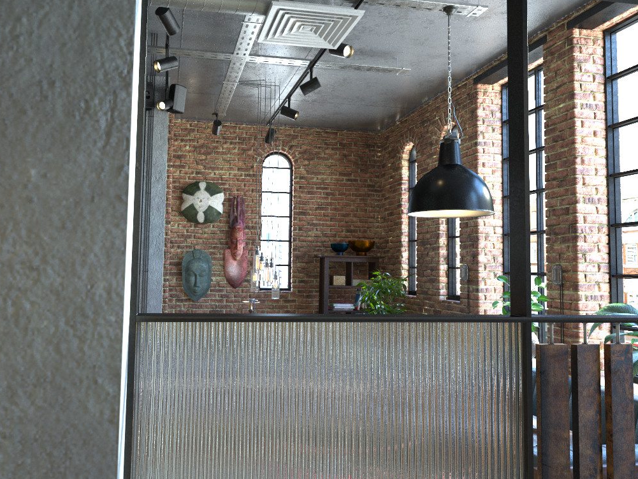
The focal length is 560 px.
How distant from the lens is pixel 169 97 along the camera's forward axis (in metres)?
5.17

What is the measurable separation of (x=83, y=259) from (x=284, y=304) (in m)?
6.31

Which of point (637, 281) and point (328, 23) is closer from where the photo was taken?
point (328, 23)

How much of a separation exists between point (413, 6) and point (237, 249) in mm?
3844

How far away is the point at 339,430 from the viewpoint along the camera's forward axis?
3.28 ft

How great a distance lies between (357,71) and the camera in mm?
5189

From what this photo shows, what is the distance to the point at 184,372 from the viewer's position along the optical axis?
931 mm

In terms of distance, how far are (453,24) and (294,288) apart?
383cm

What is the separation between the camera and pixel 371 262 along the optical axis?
23.3 ft

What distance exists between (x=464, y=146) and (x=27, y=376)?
16.7 feet

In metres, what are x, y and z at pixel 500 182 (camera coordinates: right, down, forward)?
(1.62, -0.51, 5.24)

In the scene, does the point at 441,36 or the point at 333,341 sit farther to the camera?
the point at 441,36

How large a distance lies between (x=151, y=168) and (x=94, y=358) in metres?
4.68

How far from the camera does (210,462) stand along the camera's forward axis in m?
0.94

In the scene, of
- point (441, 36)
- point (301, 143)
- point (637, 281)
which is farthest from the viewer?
point (301, 143)

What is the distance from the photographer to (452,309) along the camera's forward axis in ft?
18.2

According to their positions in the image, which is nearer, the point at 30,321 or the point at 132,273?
the point at 30,321

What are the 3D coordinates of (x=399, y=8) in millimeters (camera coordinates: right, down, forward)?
(553, -1608, 3946)

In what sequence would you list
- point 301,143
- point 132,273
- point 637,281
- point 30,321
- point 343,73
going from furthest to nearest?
point 301,143 → point 343,73 → point 637,281 → point 132,273 → point 30,321

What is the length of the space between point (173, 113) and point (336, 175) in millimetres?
2599

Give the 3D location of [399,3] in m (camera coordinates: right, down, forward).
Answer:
(0.50, -1.49, 3.57)

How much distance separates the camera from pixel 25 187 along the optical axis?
0.75 metres

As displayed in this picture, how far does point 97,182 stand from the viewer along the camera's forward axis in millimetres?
773
